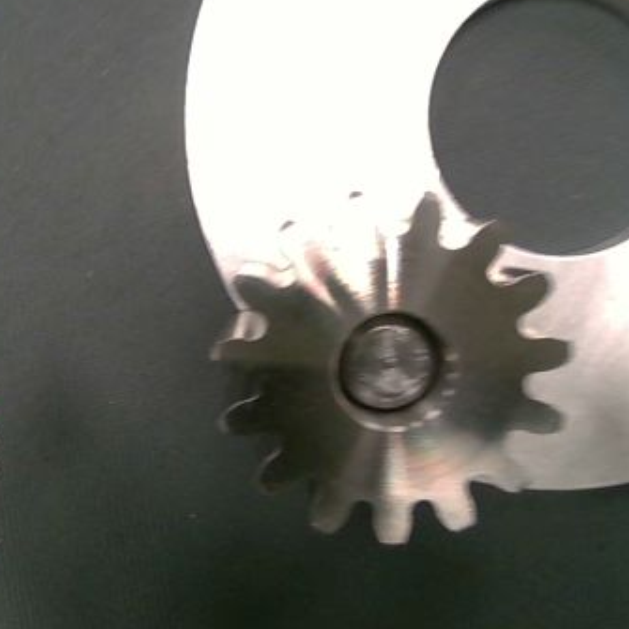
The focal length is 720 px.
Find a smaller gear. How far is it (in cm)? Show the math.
Location: (380, 352)
Opposite edges: (289, 267), (511, 488)
Apparent span = sqrt((511 - 289)**2 + (488 - 267)**2) = 313 px
True span ~ 4.4 cm
Depth = focal length * true span / apparent span = 720 * 4.4 / 313 = 10.1 cm
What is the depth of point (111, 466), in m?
0.14
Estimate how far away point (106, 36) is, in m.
0.14
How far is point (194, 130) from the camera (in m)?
0.13
